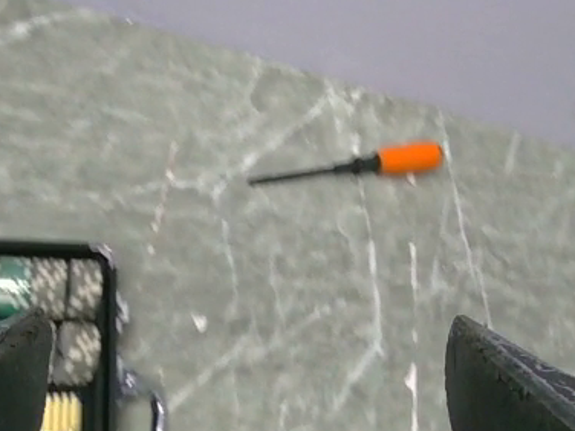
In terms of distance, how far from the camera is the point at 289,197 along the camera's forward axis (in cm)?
57.2

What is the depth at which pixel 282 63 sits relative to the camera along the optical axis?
0.638m

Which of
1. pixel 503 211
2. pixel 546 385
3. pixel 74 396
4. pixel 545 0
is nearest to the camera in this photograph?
pixel 546 385

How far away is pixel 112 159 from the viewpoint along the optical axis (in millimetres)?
533

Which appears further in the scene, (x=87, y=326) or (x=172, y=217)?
(x=172, y=217)

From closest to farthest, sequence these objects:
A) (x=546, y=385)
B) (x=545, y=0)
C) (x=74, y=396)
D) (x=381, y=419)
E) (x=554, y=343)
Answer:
(x=546, y=385) < (x=74, y=396) < (x=381, y=419) < (x=545, y=0) < (x=554, y=343)

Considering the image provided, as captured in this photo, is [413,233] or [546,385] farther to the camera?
[413,233]

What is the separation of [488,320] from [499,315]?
1.3cm

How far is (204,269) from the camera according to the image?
0.515 meters

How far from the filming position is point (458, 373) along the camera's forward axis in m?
0.136

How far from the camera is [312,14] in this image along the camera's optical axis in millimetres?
586

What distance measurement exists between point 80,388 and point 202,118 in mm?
262

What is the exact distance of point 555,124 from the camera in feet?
2.263

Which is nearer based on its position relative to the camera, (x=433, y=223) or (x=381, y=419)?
(x=381, y=419)

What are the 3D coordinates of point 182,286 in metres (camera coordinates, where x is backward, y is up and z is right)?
(-0.504, -0.055, -0.080)

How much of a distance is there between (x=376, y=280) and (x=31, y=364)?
0.449 metres

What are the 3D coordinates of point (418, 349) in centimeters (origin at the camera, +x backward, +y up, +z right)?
(-54.5, -11.1, 10.8)

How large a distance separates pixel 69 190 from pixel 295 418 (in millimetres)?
245

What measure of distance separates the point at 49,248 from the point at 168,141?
155mm

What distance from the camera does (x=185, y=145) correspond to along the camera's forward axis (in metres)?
0.562

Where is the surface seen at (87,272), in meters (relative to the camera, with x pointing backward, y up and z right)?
(-0.438, -0.039, -0.134)

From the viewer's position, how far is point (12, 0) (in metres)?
0.572

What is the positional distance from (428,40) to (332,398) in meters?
0.327
